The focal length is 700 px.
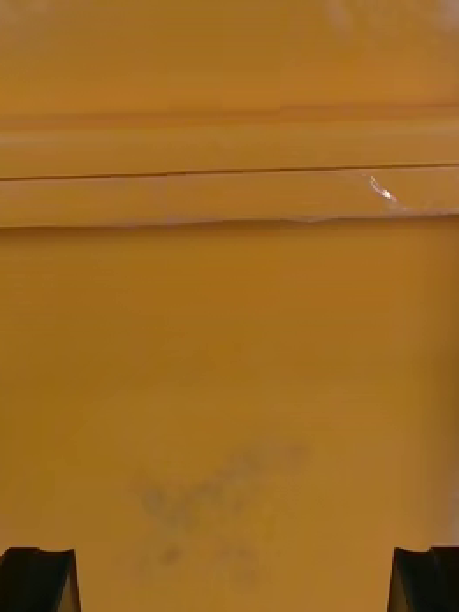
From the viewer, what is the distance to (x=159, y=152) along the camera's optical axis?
218 mm

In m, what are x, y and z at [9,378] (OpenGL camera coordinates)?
(-0.094, -0.031, -0.304)

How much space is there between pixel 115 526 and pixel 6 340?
98 mm

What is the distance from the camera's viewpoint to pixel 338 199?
0.223 m

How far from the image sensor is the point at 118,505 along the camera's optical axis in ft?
1.054

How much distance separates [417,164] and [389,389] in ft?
0.403

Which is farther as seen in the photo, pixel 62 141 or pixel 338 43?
pixel 338 43

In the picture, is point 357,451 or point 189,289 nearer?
point 189,289

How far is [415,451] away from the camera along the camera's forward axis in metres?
0.321

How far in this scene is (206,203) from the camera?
0.223 meters

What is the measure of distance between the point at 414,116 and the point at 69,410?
0.189m

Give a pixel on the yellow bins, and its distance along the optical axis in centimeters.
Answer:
(254, 408), 31.2 centimeters

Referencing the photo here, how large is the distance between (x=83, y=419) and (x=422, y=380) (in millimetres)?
150

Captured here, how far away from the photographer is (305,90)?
27.6 cm

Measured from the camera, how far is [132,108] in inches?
10.84

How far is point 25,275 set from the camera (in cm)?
29.2

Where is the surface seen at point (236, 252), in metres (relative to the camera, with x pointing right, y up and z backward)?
(0.003, 0.023, -0.294)

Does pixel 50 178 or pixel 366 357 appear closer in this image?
pixel 50 178
